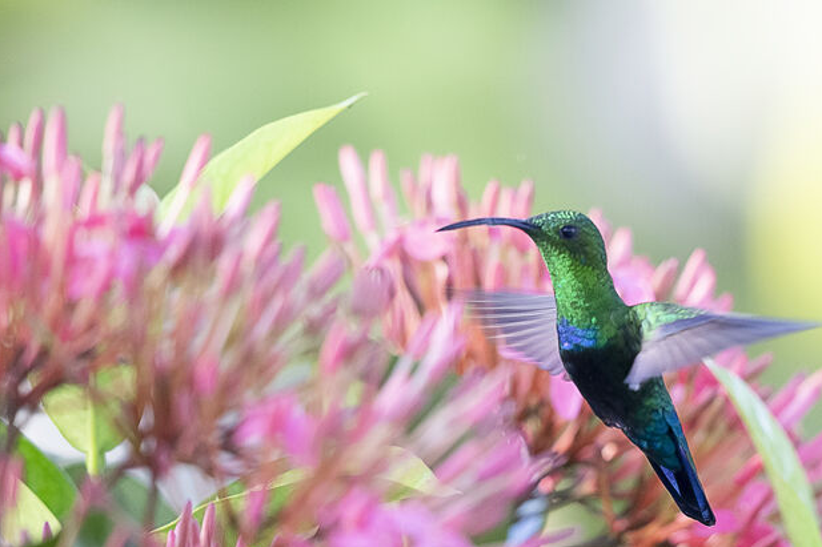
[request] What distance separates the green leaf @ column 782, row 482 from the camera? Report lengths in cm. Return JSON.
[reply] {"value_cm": 53.2}
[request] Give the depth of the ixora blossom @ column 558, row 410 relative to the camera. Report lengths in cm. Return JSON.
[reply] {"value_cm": 55.2}
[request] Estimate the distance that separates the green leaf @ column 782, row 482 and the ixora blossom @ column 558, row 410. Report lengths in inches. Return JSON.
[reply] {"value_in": 2.4}
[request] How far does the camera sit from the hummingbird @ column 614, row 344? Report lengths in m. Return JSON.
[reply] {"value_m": 0.539}
